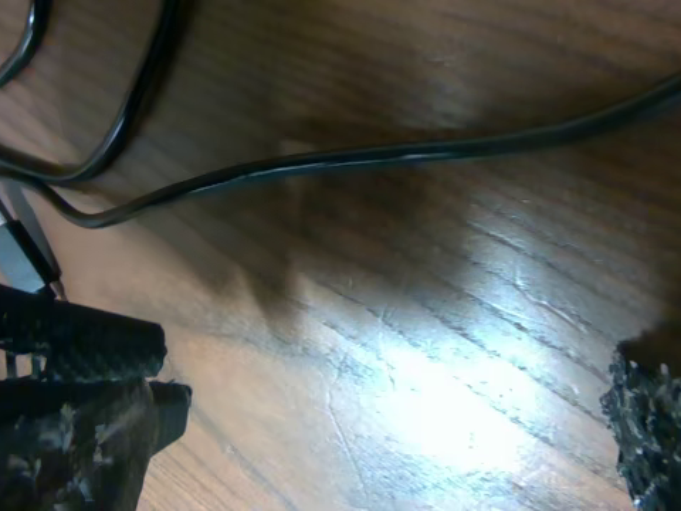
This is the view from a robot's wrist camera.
In camera coordinates, pixel [586, 348] has a depth of 4 inches.
Pixel [64, 337] sits 4 inches from the camera.
Pixel [97, 178] appears at a camera distance of 6 inches.
In this image, the depth of pixel [104, 192] is roughly 6 inches.
Of pixel [46, 66] and pixel [373, 374], nearest the camera position is pixel [373, 374].
The distance between the lens and pixel [368, 81] is 4 inches.
Pixel [97, 178] lies at a distance from pixel [586, 348] of about 6 inches.
